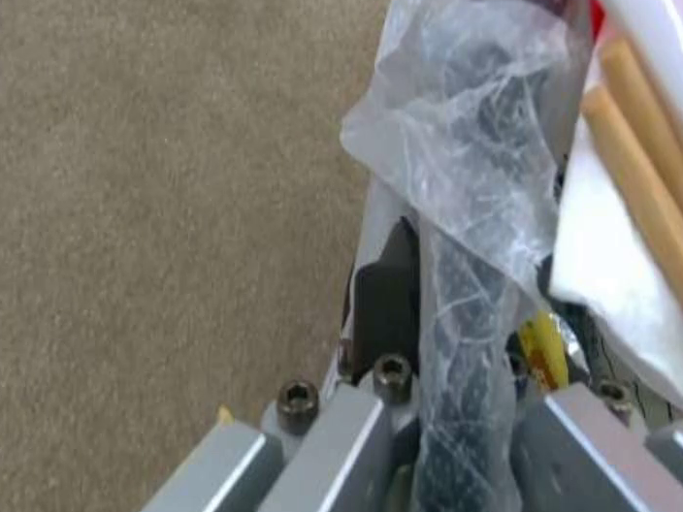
If you measured from the camera, how much farther would the point at (101, 362) be than the point at (680, 140)? -> ~28.3 cm
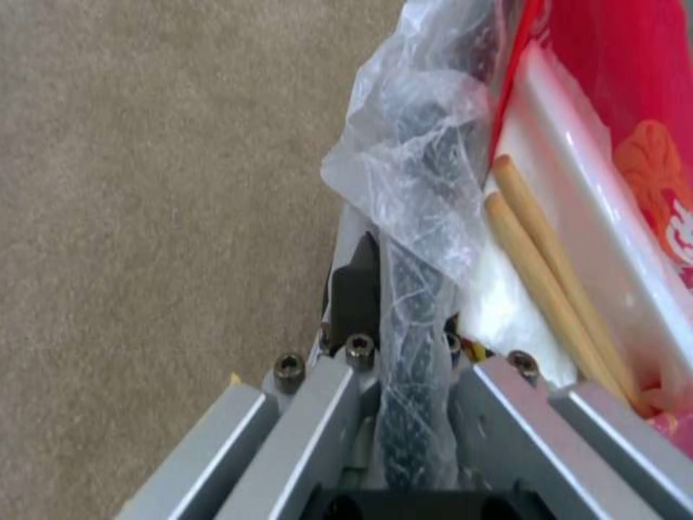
If you measured from the camera, how much farther would the point at (328, 201) be than the point at (278, 497)? -> ~36.0 cm
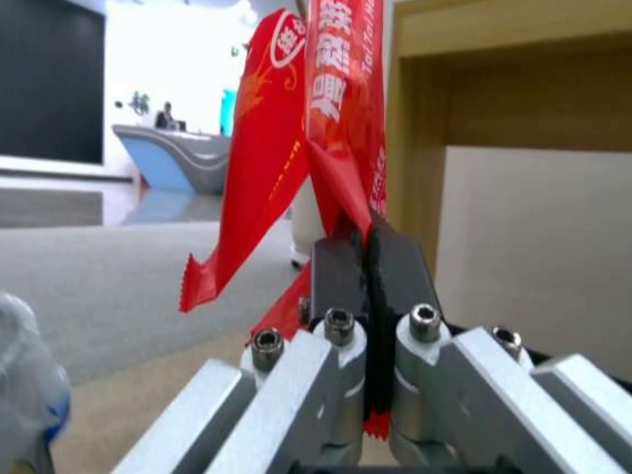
If you measured from the camera, how much farther would the point at (469, 94) be than the point at (99, 446)? -> ~37.0 cm
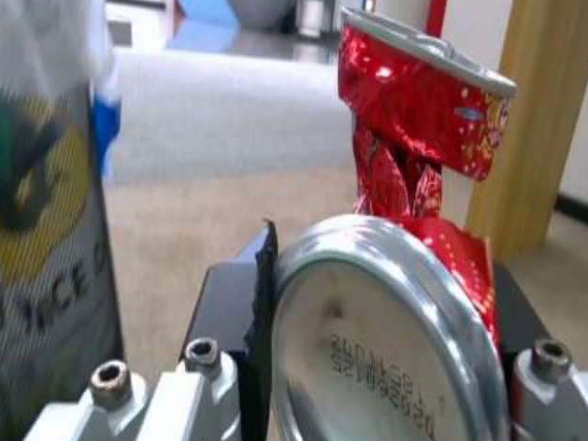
If you measured from the camera, how much farther would the point at (239, 191) be than the point at (81, 82)? -> ~74.4 cm
